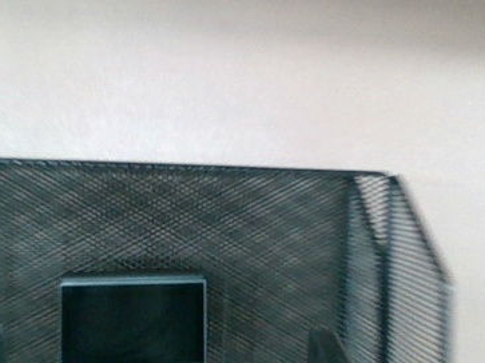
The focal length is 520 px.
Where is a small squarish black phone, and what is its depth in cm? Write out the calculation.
Position in the image: (132, 358)
Edges: (62, 360), (205, 360)
Size in the image = 205 − 62 = 143 px
Physical size ≈ 7.6 cm
Depth = focal length × physical size / size in the image = 520 × 7.6 / 143 = 27.6 cm
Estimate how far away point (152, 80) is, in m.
0.34
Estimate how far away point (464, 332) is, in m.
0.36
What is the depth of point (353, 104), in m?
0.35
